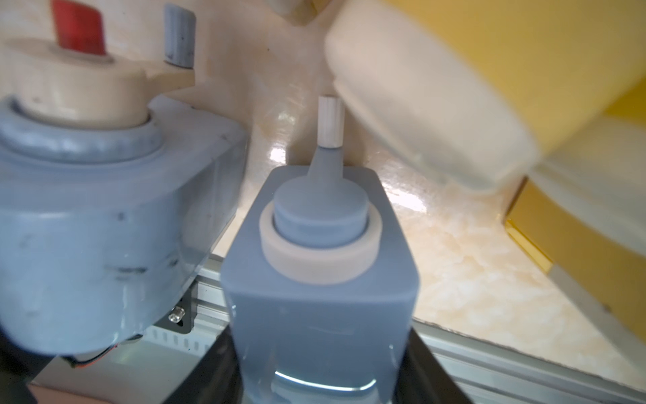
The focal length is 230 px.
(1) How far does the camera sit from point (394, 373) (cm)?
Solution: I'd estimate 7.0cm.
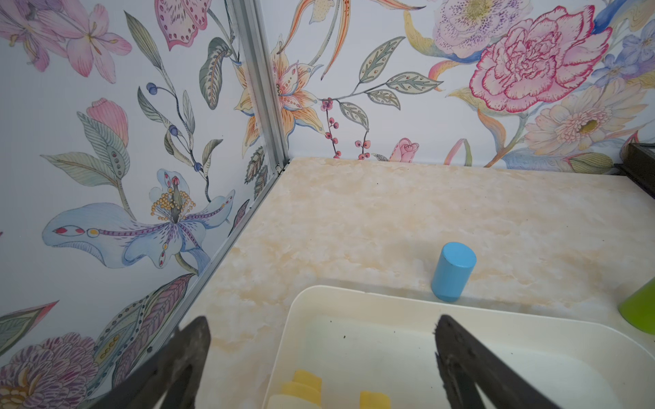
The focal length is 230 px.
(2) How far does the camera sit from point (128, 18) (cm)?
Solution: I'd estimate 23.1cm.
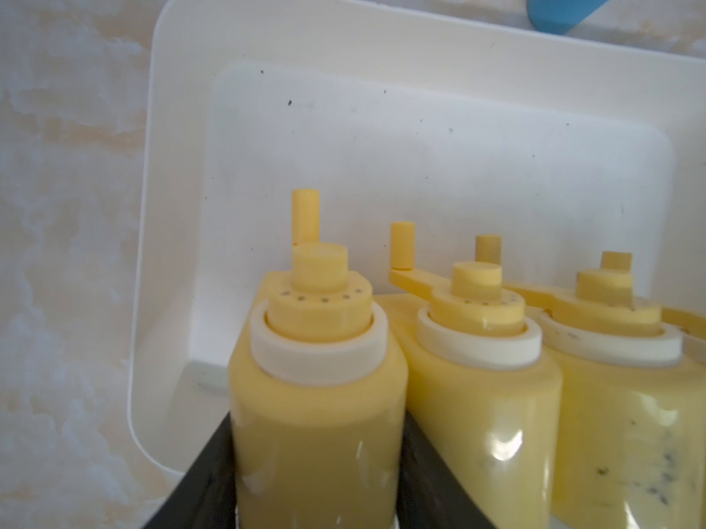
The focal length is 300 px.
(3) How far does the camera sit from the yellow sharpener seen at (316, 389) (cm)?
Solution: I'd estimate 6.7cm.
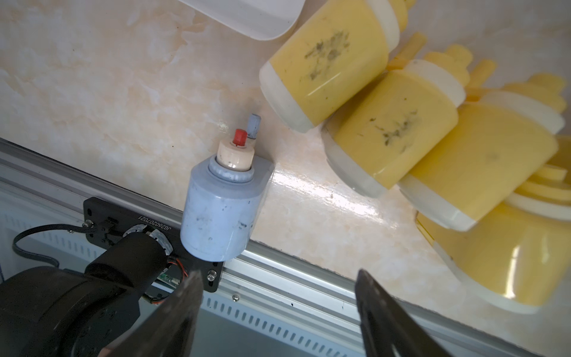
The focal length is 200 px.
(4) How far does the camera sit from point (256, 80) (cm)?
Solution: I'd estimate 18.9cm.
